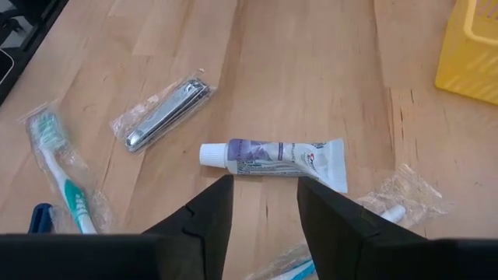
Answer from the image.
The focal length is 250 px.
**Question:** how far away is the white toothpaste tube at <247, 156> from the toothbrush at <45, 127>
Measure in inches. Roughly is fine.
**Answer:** Roughly 6 inches

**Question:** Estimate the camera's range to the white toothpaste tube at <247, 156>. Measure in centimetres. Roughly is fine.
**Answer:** Roughly 17 centimetres

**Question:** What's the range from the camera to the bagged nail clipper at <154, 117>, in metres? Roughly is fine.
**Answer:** Roughly 0.20 metres

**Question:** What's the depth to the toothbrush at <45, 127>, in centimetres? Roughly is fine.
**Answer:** Roughly 19 centimetres

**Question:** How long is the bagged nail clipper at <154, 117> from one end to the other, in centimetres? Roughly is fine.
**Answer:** Roughly 8 centimetres

